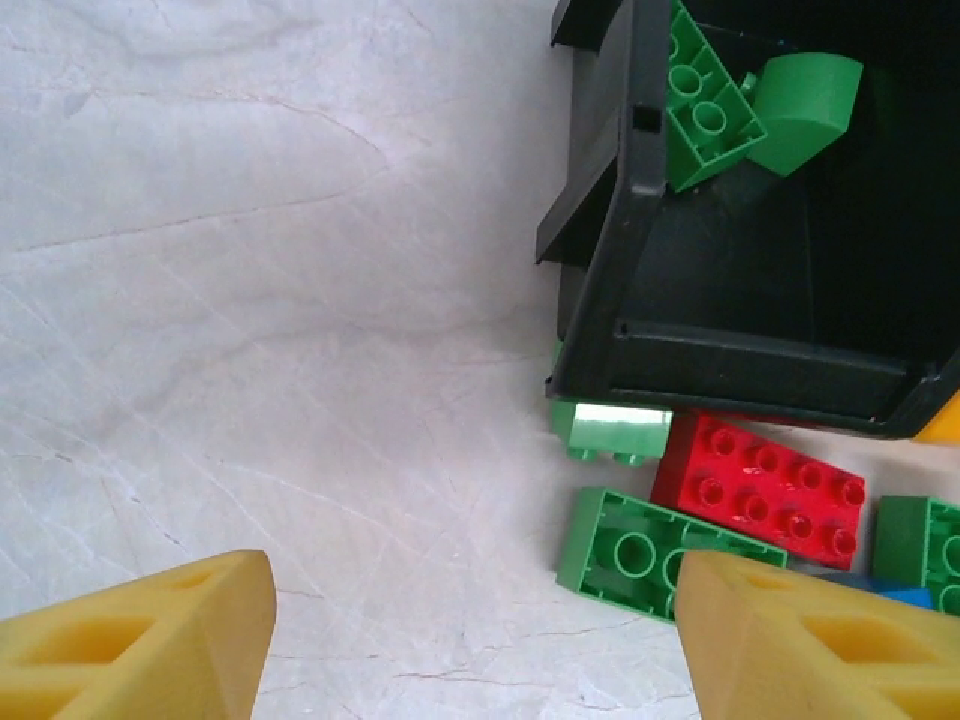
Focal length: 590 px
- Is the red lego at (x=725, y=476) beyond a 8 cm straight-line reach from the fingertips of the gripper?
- yes
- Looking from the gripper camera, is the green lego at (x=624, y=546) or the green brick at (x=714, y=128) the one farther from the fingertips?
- the green brick
